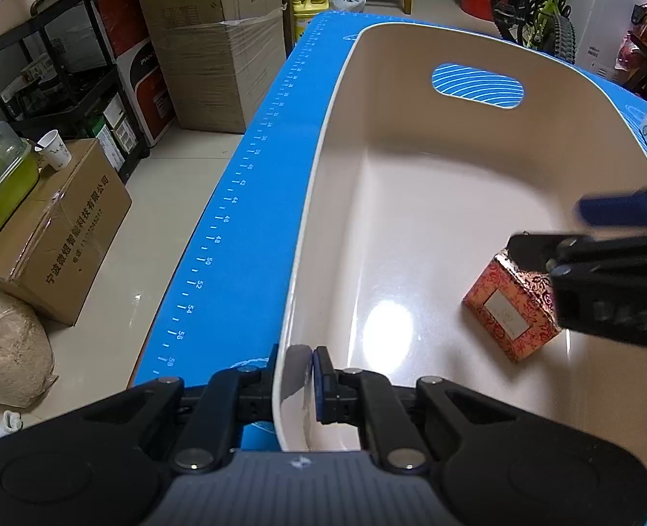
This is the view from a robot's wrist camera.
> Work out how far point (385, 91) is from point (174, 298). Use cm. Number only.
23.4
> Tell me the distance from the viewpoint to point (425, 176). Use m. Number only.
0.305
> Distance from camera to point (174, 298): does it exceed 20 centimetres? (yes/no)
yes
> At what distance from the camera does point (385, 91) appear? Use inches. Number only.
10.8
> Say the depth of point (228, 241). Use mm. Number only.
273
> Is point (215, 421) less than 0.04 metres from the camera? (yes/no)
no
